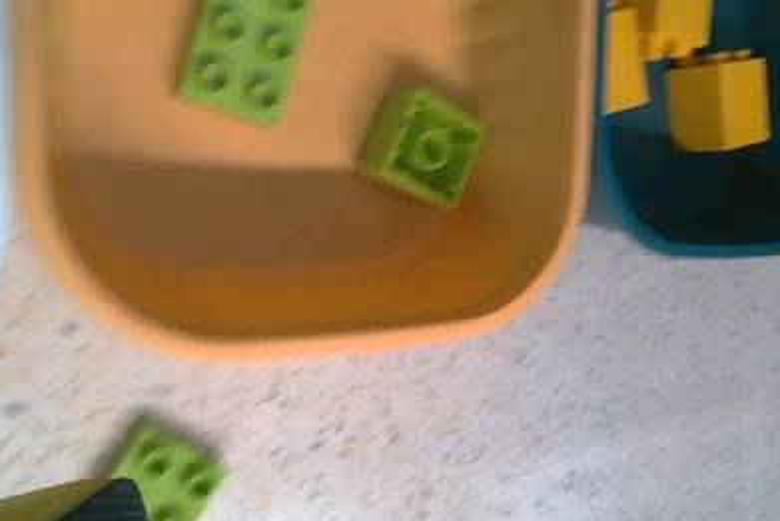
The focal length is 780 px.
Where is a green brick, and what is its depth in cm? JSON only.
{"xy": [252, 18], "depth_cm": 24.2}
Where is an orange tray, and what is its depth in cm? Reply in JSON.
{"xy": [218, 238], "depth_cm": 25.0}
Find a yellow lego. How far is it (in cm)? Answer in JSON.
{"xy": [719, 94], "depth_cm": 34.7}
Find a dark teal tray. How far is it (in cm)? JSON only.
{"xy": [763, 200], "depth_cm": 37.1}
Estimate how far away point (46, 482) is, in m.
0.229
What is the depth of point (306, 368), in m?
0.275
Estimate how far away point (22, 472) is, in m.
0.225
